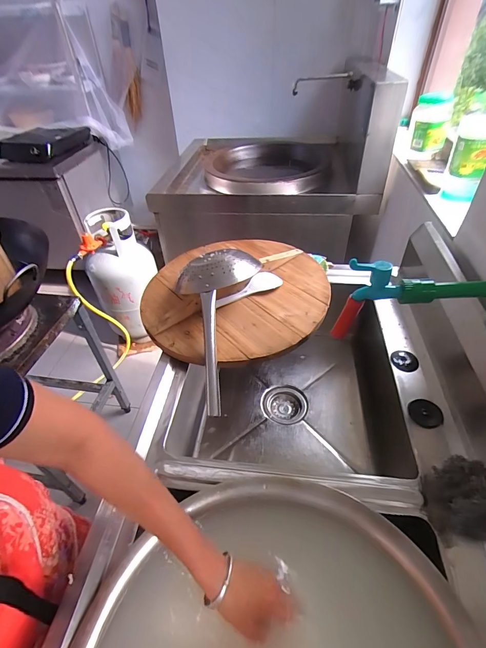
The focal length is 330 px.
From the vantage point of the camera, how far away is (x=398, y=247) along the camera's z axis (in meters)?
1.596

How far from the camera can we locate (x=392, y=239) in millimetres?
1586

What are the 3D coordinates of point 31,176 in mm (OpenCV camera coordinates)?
(-985, -687, 1522)

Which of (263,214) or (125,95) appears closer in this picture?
(263,214)

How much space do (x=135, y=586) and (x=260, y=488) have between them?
0.193 metres

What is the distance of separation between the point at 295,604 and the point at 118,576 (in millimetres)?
218

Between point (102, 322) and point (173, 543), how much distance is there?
1406 millimetres

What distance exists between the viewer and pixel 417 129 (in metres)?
1.212

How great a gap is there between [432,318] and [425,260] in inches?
6.17

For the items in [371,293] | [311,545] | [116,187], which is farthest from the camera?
[116,187]

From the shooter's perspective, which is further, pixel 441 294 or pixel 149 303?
pixel 149 303

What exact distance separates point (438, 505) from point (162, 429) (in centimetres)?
42.9

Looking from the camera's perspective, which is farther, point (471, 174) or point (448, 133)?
point (448, 133)

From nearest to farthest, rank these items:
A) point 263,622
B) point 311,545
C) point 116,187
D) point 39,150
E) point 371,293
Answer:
point 263,622 → point 311,545 → point 371,293 → point 39,150 → point 116,187

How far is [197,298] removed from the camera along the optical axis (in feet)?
2.251

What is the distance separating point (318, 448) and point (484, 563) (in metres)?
0.341

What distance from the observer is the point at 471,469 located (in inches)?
17.93

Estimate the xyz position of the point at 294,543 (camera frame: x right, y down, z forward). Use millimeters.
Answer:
(72, 311, 463)

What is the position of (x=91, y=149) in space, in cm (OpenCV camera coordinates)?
(-75.6, -86.9, 163.1)

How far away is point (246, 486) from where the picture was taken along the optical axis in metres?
0.475

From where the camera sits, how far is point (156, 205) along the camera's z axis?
1363 millimetres

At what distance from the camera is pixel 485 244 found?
0.736 metres

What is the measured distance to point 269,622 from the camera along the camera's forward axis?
15.36 inches
